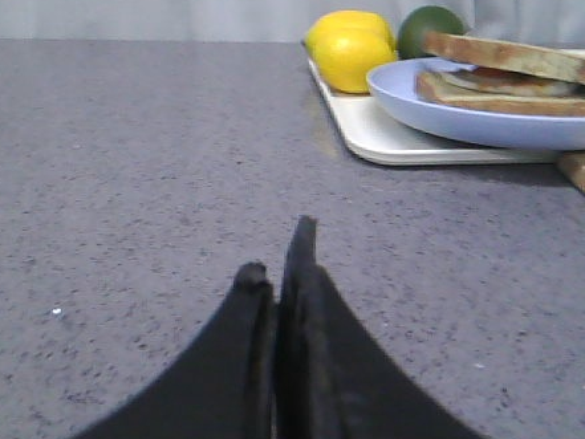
Camera distance of the yellow lemon at (350, 51)? Roughly is fine. Close to 22 inches.
Please estimate how far the surface at (49, 166) lies from the surface at (202, 191). Roughly is fine. Approximately 5 inches.
Please report the distance between the lens and the surface at (433, 269). Roughly is fine. It's roughly 14 inches from the lens.
Which is the more faraway one, the surface at (173, 8) or the surface at (202, 191)? The more distant is the surface at (173, 8).
Tell me the distance from the viewpoint to the surface at (126, 212). Roughly is fine. That's 16 inches.
Depth check: which is nearer the camera, the surface at (198, 316) or the surface at (576, 431)? The surface at (576, 431) sits closer.
Camera distance of the surface at (49, 166)? Roughly is fine. Estimated at 18 inches.
